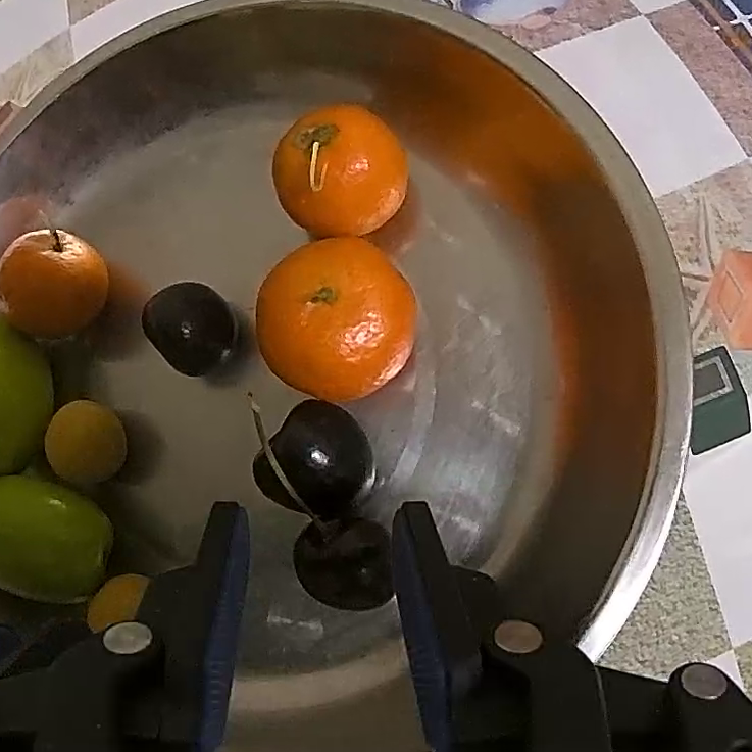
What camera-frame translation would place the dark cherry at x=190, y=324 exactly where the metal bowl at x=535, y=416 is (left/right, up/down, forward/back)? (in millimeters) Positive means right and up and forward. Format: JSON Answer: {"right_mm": 91, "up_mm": -24, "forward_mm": -11}
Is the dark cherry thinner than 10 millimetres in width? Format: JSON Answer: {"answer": false}
